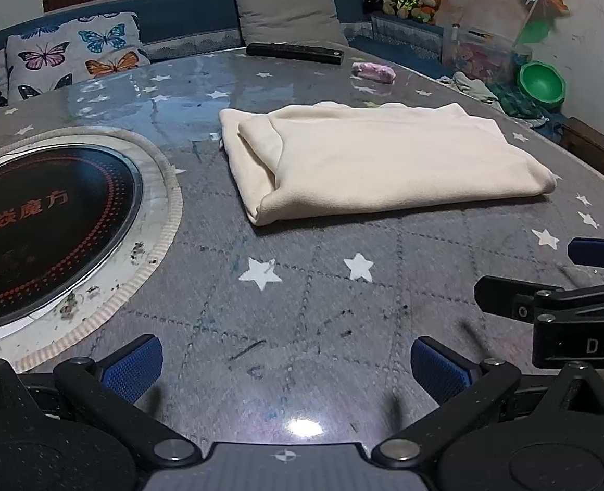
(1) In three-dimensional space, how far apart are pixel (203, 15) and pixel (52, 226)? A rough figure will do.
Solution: 1804 mm
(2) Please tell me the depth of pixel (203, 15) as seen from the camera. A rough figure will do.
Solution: 1625 mm
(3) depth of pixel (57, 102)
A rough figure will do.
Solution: 427 mm
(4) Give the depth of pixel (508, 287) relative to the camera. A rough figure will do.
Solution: 164 mm
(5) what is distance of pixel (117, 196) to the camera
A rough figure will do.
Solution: 274 mm
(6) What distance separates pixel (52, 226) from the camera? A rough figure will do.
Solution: 243 mm
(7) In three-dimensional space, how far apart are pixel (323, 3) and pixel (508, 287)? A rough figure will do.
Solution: 2166 mm
